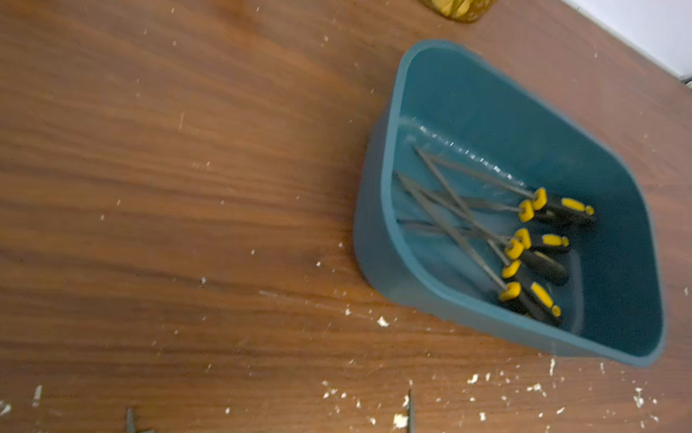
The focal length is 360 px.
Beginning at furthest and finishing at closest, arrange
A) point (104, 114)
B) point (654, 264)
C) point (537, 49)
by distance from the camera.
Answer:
point (537, 49)
point (654, 264)
point (104, 114)

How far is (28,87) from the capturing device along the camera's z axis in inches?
7.94

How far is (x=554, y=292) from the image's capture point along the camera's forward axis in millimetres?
298

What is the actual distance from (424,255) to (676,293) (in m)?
0.367

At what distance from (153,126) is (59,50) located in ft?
0.184

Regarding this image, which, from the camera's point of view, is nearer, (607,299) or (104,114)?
(104,114)

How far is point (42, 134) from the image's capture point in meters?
0.196

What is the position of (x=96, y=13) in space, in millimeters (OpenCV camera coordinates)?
(-139, -106, 230)

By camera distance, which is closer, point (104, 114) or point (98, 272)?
point (98, 272)

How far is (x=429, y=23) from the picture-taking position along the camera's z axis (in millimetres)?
354

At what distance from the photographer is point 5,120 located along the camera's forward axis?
7.56 inches

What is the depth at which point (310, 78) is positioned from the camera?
0.903 feet

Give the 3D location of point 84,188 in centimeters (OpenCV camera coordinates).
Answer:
(-12.9, -1.2, 19.4)

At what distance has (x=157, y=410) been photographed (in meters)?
0.170

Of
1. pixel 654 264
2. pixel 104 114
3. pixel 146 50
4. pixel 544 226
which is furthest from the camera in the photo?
pixel 544 226

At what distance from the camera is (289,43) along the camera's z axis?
27.8 cm

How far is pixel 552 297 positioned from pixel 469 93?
0.174 metres

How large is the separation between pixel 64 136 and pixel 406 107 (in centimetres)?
20.4

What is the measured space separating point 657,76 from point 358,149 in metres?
0.604

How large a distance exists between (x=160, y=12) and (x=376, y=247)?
7.56 inches

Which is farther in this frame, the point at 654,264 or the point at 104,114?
the point at 654,264

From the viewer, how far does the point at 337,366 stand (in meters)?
0.209

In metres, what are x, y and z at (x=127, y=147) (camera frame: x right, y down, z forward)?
(-0.116, -0.033, 0.209)
